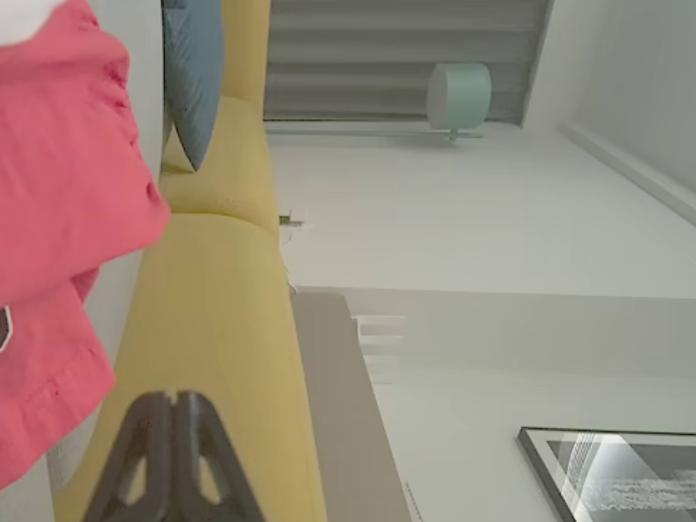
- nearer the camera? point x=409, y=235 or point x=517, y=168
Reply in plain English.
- Looking at point x=409, y=235 and point x=517, y=168, what sits nearer the lens is point x=409, y=235.
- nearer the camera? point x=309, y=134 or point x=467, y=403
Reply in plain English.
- Looking at point x=309, y=134 and point x=467, y=403, what sits nearer the lens is point x=467, y=403.
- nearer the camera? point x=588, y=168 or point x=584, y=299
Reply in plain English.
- Looking at point x=588, y=168 and point x=584, y=299, what sits nearer the lens is point x=584, y=299.
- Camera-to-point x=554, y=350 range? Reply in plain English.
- In camera coordinates, point x=554, y=350 has a depth of 7.7 feet.
